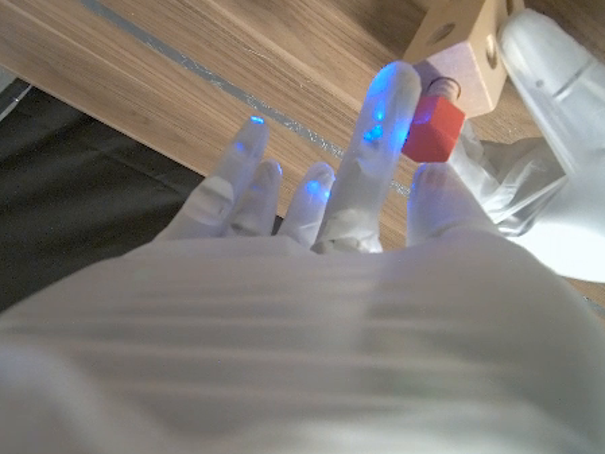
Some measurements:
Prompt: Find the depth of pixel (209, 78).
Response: Approx. 14.5 in

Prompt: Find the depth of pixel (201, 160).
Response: Approx. 21.3 in

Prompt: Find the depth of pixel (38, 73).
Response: Approx. 18.6 in

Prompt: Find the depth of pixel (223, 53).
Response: Approx. 13.0 in

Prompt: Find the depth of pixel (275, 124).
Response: Approx. 15.7 in

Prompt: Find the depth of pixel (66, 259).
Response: Approx. 19.1 in

